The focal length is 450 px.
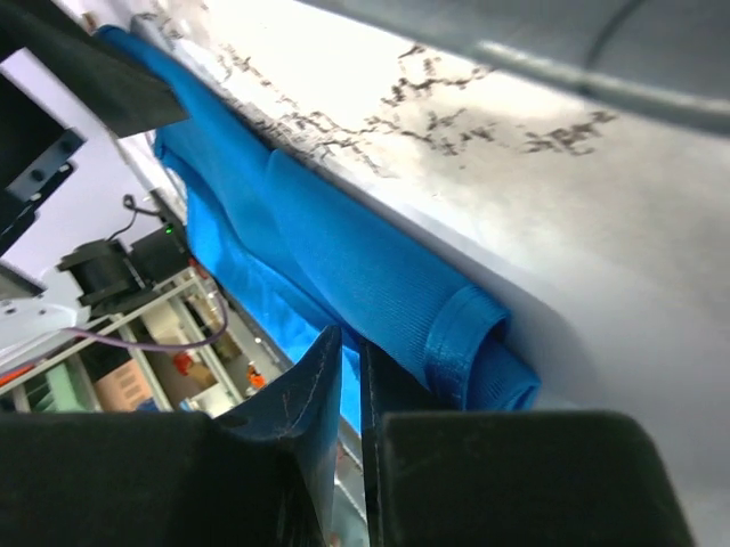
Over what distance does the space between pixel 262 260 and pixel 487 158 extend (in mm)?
139

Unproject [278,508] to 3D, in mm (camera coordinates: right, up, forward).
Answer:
(-12, -32, 61)

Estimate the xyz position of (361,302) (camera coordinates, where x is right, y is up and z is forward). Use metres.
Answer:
(-0.002, -0.006, 0.105)

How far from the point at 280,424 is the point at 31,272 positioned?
0.91m

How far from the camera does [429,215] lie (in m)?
0.09

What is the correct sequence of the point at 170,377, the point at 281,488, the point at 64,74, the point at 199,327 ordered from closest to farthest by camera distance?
the point at 281,488
the point at 64,74
the point at 170,377
the point at 199,327

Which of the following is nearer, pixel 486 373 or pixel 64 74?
pixel 486 373

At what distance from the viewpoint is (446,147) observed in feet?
0.24

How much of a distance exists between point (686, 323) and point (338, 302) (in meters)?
0.08

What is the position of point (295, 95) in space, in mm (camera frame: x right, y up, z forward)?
(-17, 43, 107)

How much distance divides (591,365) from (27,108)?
10.41 inches

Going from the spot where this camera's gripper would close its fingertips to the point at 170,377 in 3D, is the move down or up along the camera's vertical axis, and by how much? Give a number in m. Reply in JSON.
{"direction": "down", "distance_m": 0.556}

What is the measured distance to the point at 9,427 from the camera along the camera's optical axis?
0.110ft

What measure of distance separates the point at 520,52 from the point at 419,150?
0.03 metres

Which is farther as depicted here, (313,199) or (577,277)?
(313,199)

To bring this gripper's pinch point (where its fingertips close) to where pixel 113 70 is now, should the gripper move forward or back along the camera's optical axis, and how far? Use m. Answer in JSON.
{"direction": "forward", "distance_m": 0.025}

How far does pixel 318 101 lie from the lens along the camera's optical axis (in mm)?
100

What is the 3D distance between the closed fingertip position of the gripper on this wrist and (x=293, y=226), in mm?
46

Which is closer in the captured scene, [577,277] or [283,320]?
[577,277]

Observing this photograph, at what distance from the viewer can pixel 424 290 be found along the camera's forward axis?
9.0 cm

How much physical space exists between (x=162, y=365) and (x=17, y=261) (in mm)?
1963

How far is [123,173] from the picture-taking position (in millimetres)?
784

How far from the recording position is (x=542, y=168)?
60mm

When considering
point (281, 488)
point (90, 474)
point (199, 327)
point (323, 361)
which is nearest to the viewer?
point (90, 474)

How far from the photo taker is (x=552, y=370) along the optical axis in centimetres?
8.5

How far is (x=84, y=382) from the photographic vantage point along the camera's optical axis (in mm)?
2422

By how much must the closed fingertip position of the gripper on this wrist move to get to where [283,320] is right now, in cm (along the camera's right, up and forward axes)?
(-3.7, -0.3, 7.7)
